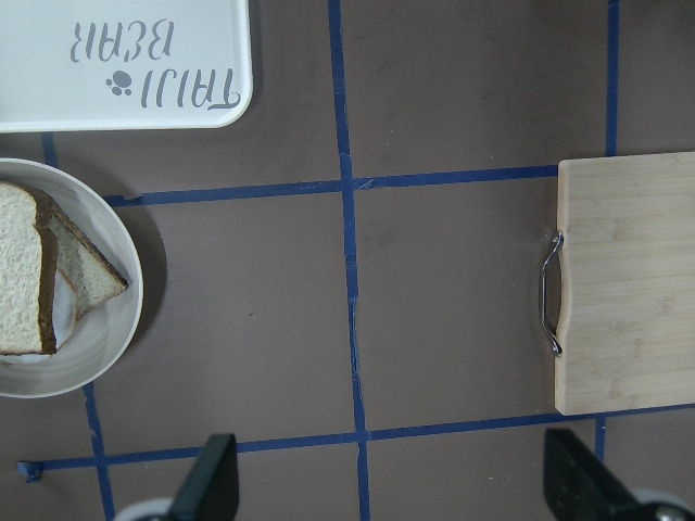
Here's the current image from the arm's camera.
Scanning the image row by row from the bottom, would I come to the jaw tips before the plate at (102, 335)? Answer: yes
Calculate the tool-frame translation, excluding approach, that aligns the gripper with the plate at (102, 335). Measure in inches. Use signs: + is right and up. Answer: [-8.9, -1.5]
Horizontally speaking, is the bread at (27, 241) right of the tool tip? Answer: no
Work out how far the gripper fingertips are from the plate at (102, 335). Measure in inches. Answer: 14.1
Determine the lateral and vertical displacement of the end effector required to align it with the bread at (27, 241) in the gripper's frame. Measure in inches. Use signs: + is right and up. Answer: [-10.4, 1.8]
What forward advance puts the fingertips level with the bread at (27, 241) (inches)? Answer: 9.4
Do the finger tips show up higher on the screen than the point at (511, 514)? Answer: yes
